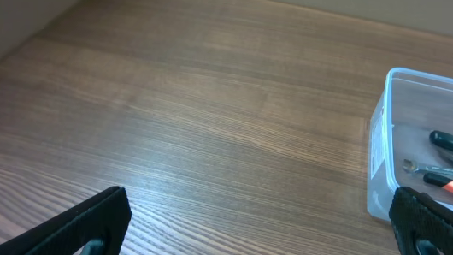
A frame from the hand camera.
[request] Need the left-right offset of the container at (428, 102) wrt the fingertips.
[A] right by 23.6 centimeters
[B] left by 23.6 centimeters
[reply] A
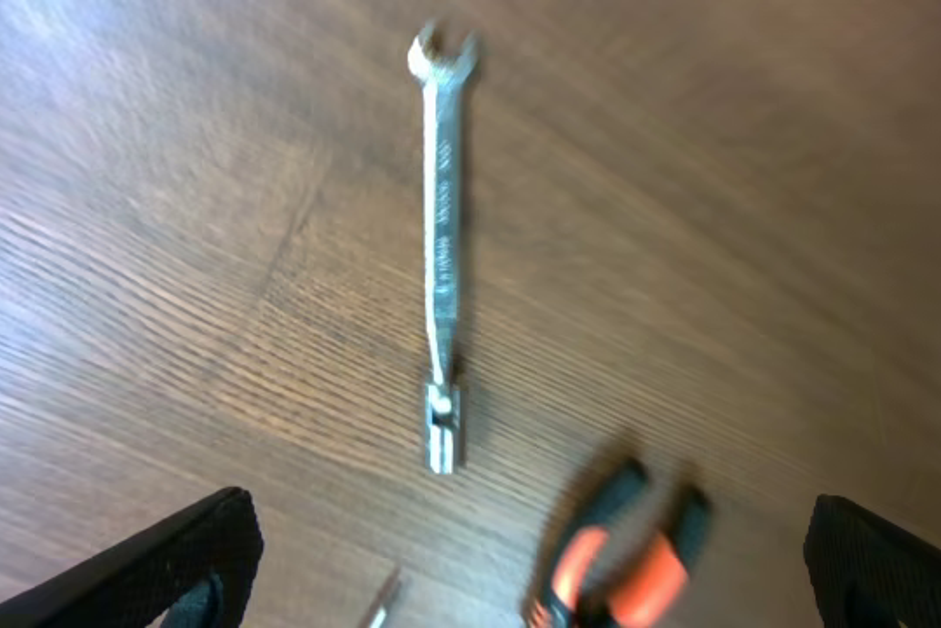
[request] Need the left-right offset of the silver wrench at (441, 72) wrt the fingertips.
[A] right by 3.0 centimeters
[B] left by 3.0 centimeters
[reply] B
